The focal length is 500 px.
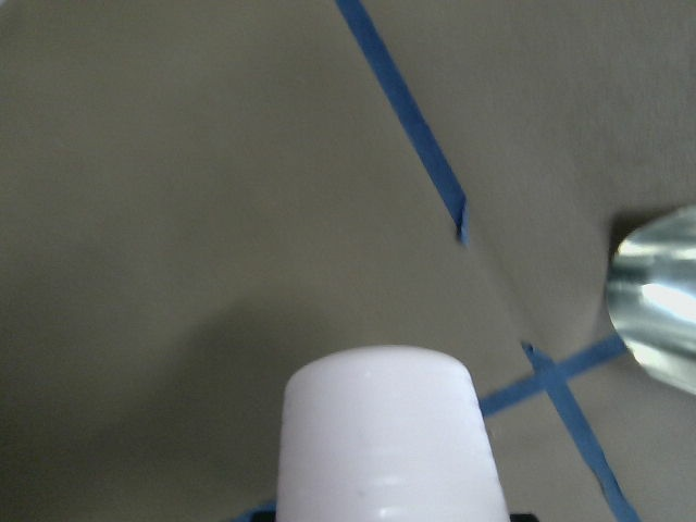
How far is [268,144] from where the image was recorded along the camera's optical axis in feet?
0.768

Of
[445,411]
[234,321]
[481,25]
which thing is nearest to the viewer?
[445,411]

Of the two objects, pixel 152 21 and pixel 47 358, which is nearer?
pixel 152 21

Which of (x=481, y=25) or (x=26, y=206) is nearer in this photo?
(x=481, y=25)

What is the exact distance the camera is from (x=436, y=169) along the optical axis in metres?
0.229

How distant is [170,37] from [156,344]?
146 millimetres

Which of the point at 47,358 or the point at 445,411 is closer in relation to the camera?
the point at 445,411

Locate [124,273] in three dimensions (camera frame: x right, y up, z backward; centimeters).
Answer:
(-11.1, -0.7, -24.9)

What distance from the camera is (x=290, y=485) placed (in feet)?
0.406

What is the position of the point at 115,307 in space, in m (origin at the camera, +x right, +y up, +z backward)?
(-0.116, -0.024, -0.251)

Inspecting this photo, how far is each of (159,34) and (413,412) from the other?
209 millimetres

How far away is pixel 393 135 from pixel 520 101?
0.058 meters

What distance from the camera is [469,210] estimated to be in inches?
9.05

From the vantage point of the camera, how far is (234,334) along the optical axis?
0.243 metres

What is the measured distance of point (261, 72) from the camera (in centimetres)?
23.1

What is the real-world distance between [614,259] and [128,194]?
0.229 metres

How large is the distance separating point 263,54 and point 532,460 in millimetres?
226

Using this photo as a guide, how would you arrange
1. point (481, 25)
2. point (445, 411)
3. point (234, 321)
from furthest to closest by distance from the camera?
1. point (234, 321)
2. point (481, 25)
3. point (445, 411)

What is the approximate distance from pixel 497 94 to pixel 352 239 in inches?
3.62

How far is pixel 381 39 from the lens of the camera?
0.228 meters

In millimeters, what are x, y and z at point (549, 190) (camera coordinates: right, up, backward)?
(89, 30, -223)

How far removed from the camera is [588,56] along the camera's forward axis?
22.0cm

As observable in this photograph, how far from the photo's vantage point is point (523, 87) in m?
0.223
